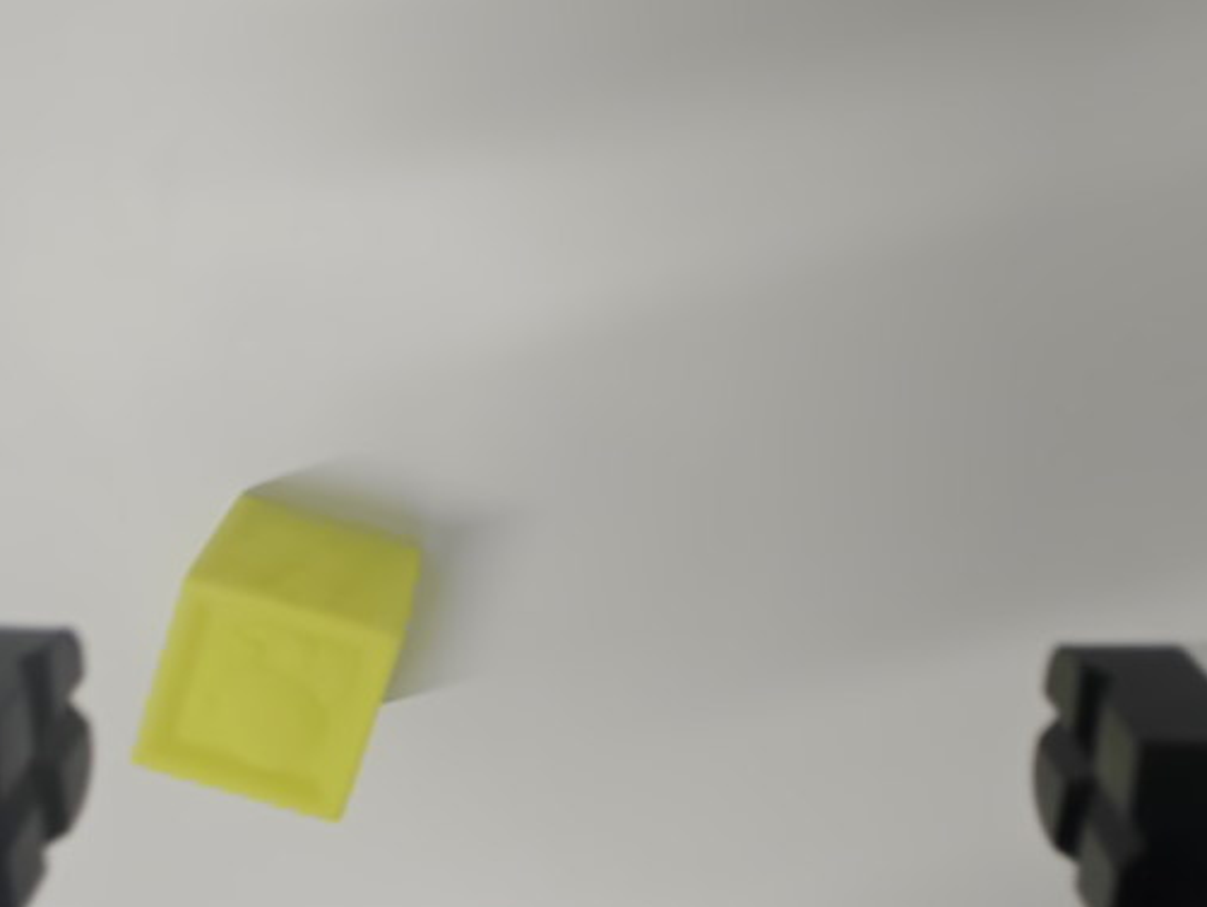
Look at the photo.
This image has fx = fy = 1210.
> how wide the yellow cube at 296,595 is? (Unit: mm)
The breadth of the yellow cube at 296,595 is about 53 mm.
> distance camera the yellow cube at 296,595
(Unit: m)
Relative to the camera, the yellow cube at 296,595 sits at a depth of 0.304 m.
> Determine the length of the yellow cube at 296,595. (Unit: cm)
At full length, the yellow cube at 296,595 measures close to 7.5 cm.
